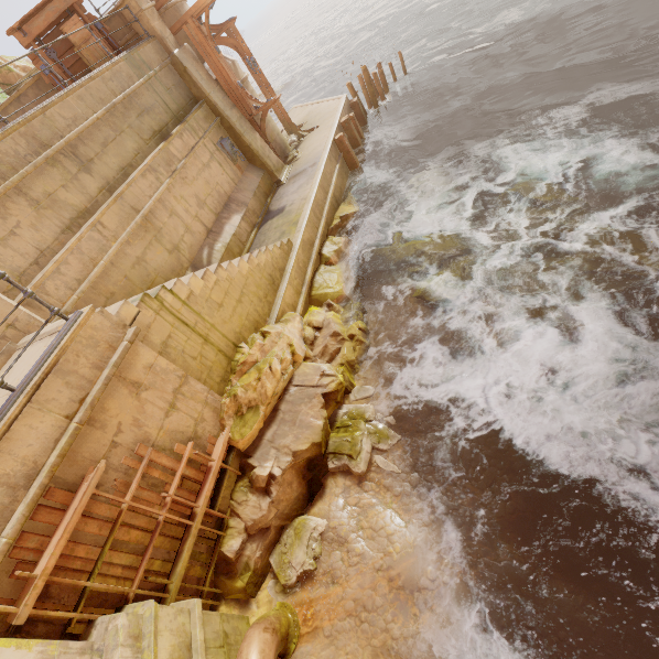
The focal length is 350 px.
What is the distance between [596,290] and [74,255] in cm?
1082

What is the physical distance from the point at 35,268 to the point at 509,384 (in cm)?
971

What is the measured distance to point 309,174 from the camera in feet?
44.3

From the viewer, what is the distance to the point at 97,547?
451cm

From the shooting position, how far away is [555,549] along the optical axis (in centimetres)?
510

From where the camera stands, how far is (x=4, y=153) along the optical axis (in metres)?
7.09

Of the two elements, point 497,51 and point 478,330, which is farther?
point 497,51

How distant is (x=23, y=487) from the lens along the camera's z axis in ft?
13.2

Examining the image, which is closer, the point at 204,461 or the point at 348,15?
the point at 204,461

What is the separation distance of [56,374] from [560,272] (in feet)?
29.9

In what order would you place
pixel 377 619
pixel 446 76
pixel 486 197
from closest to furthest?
pixel 377 619
pixel 486 197
pixel 446 76

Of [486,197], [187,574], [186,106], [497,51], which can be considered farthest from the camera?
[497,51]

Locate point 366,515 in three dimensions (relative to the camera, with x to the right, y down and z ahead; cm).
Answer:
(64, 324, 612)

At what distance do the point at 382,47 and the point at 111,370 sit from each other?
3467 centimetres

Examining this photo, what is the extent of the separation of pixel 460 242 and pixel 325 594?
860 centimetres

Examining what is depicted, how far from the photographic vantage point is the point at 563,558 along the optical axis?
5000 millimetres

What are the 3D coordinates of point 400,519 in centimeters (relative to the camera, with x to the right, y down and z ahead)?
(119, 321, 593)

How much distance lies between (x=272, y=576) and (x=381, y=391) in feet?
13.0

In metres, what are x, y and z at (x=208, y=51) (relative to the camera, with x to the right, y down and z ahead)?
(-4.25, -9.76, 12.42)

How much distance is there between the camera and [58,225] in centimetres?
767

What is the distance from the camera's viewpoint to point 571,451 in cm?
572

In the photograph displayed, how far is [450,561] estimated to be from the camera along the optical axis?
531 cm
